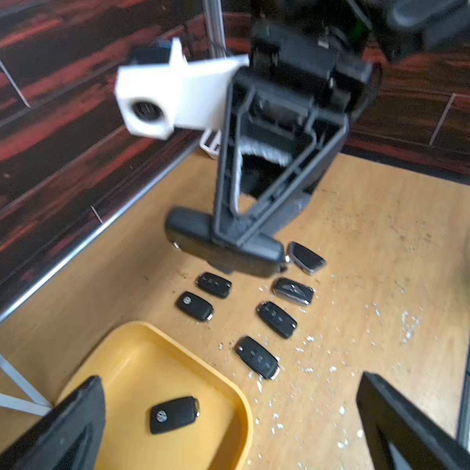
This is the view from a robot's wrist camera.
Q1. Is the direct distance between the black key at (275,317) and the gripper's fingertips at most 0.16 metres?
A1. no

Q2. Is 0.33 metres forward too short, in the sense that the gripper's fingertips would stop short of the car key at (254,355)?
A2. no

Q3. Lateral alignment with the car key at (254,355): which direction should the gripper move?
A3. right

